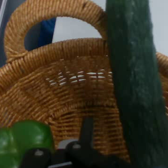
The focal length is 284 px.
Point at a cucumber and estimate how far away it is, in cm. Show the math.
Location: (138, 79)
Edge pixels: (112, 71), (157, 64)
Apparent size = √((157 - 112)² + (71 - 64)²) = 46 px
Actual size ≈ 3.6 cm
Distance from the camera = focal length × actual size / apparent size = 284 × 3.6 / 46 = 22.2 cm
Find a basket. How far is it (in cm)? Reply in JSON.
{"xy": [74, 98], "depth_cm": 31.8}
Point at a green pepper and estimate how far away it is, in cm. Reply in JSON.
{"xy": [11, 150], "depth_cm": 22.7}
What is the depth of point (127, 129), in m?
0.229
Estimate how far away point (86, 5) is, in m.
0.239
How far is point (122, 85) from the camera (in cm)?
22.2
